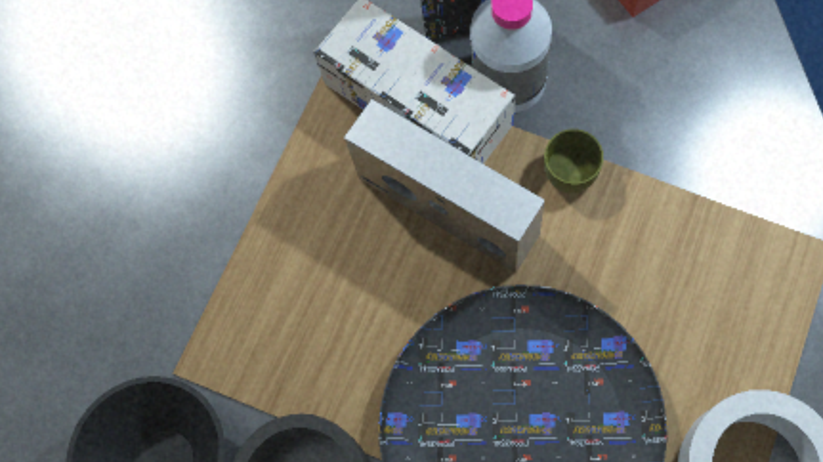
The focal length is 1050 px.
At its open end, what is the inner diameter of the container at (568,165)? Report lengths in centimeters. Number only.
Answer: 4.3
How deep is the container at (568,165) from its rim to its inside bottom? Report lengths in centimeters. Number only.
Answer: 2.7
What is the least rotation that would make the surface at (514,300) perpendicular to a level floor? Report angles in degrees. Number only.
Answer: 57
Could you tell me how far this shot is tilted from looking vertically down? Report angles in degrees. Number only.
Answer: 18
